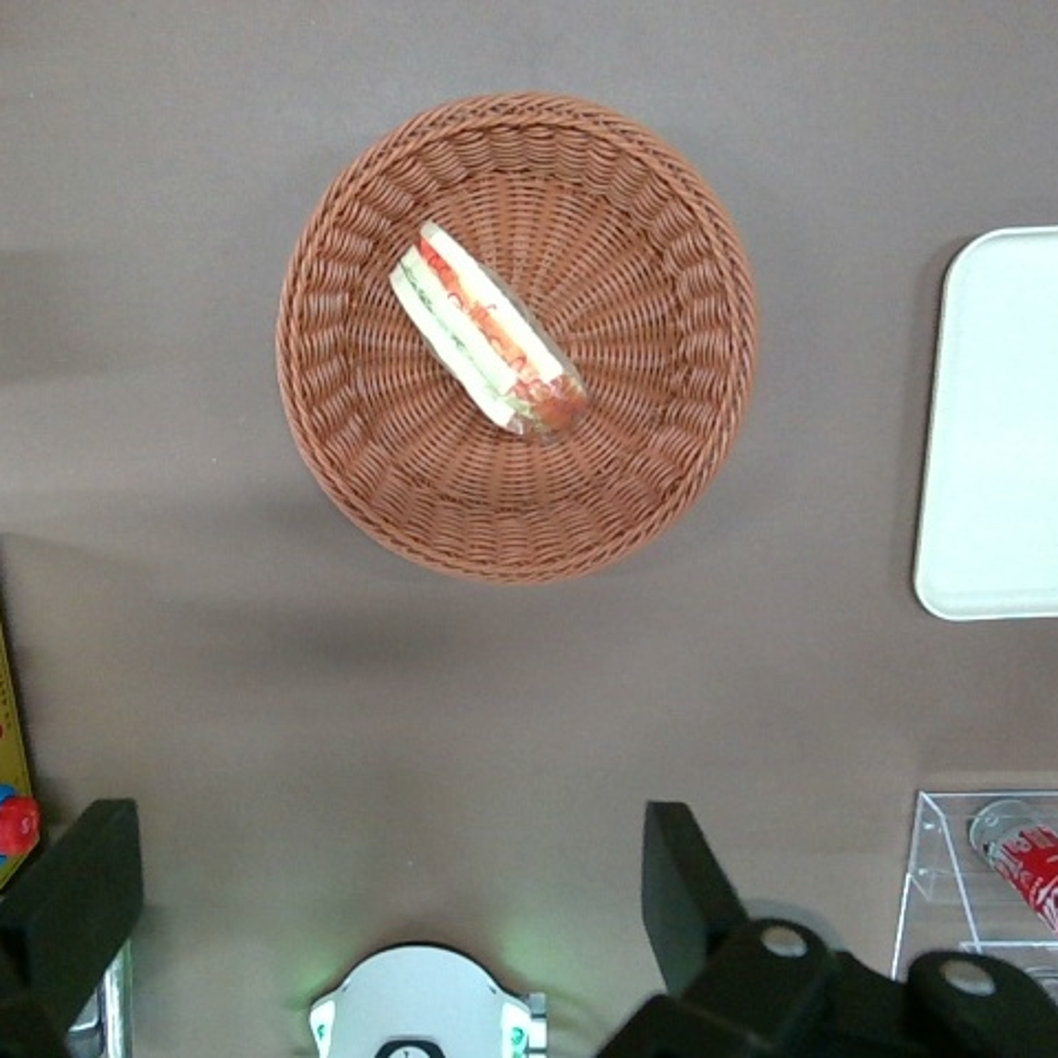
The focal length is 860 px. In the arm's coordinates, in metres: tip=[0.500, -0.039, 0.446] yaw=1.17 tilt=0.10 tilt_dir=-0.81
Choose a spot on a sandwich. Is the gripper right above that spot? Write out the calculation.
Sandwich: pixel (488, 331)
Where the gripper would land: (466, 452)
Error right in the image ~ 0.016 m
Error up in the image ~ 0.083 m
Image right, in the arm's axes = (cos(yaw), sin(yaw)) = (cos(1.17), sin(1.17)) = (0.390, 0.921)
Image up, in the arm's axes = (-sin(yaw), cos(yaw)) = (-0.921, 0.390)
Move = error right * image right + error up * image up = 0.016 * (0.390, 0.921) + 0.083 * (-0.921, 0.390) = (-0.070, 0.047) m
Target = tip + move = (0.500, -0.039) + (-0.070, 0.047) = (0.430, 0.008) m
Length of the move = sqrt((-0.070)**2 + 0.047**2) = 0.084 m
Lined up (within 0.02 m)? 0.084 >= 0.02, so no
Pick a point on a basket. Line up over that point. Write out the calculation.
Basket: pixel (347, 408)
Where the gripper would land: (466, 452)
Error right in the image ~ -0.079 m
Error up in the image ~ 0.032 m
Image right, in the arm's axes = (cos(yaw), sin(yaw)) = (cos(1.17), sin(1.17)) = (0.390, 0.921)
Image up, in the arm's axes = (-sin(yaw), cos(yaw)) = (-0.921, 0.390)
Move = error right * image right + error up * image up = -0.079 * (0.390, 0.921) + 0.032 * (-0.921, 0.390) = (-0.060, -0.060) m
Target = tip + move = (0.500, -0.039) + (-0.060, -0.060) = (0.440, -0.099) m
Length of the move = sqrt((-0.060)**2 + (-0.060)**2) = 0.085 m
Already lined up (within 0.02 m)? 0.085 >= 0.02, so no
